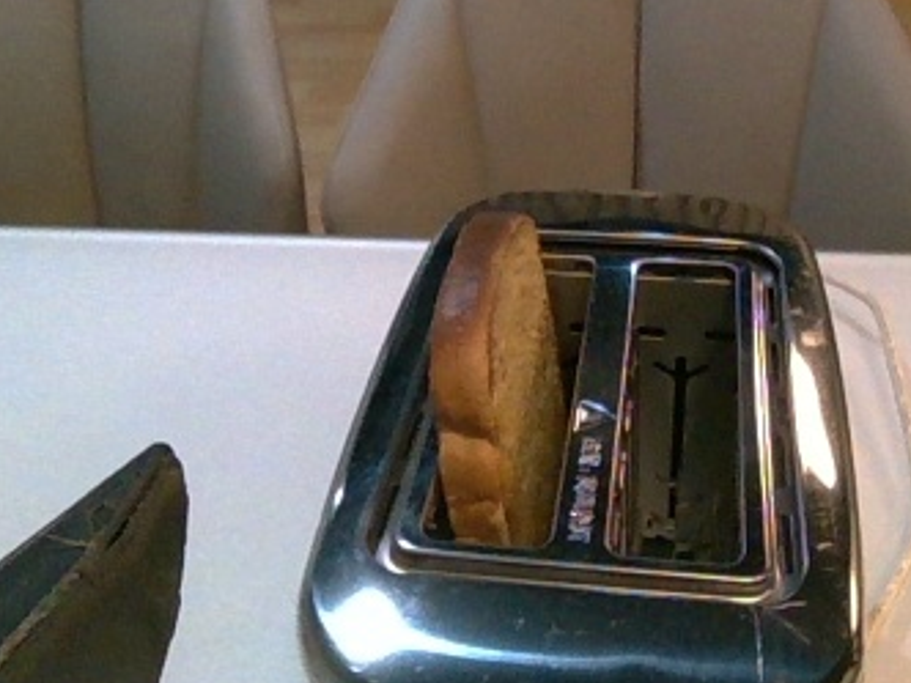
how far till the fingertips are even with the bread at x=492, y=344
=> About 0.196 metres, forward only.
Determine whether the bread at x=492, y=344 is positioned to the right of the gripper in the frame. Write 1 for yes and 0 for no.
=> 0
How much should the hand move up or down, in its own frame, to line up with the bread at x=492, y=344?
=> It's 0.122 metres down.
